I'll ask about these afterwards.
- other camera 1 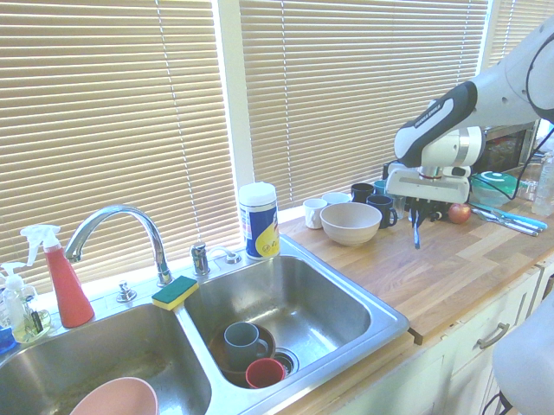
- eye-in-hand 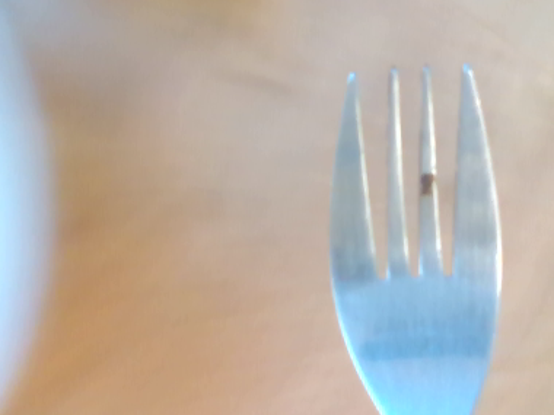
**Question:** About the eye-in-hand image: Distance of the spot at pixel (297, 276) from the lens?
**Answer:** approximately 25.3 cm

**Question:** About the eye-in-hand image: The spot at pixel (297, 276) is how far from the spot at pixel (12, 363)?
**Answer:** approximately 8.0 cm

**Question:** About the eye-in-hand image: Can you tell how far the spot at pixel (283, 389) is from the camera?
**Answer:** approximately 25.5 cm

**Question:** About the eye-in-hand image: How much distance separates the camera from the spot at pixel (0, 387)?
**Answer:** approximately 22.9 cm

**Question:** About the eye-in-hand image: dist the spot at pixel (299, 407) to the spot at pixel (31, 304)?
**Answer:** approximately 8.1 cm

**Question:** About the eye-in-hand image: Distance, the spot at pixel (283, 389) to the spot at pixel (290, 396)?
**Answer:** approximately 0.3 cm

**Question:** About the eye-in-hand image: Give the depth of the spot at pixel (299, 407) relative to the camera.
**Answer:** approximately 25.7 cm

